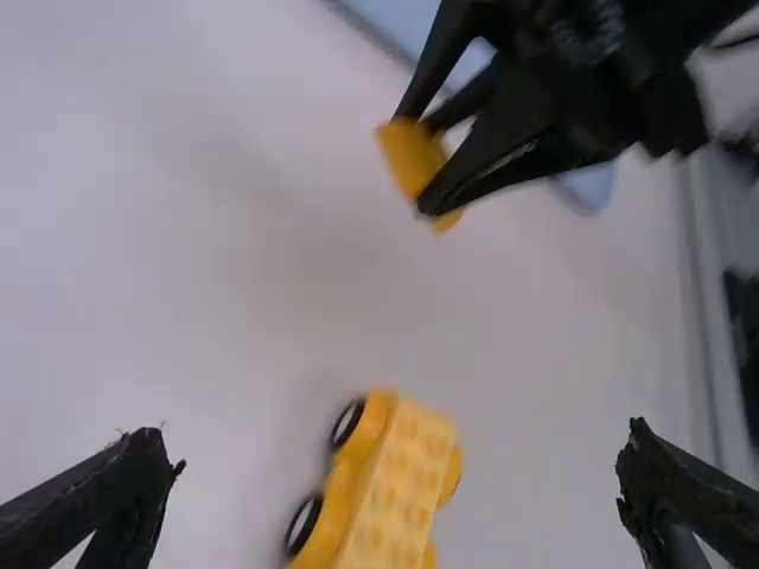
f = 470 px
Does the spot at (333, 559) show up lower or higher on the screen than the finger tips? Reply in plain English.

The spot at (333, 559) is lower in the frame.

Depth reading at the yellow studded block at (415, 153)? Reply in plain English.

From the look of it, the yellow studded block at (415, 153) is 7.6 in from the camera.

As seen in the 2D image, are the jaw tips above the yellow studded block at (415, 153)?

No.

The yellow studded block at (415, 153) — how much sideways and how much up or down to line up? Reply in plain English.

The lateral and vertical move bringing the gripper in line with the yellow studded block at (415, 153) is 0.4 in right and 1.5 in up.

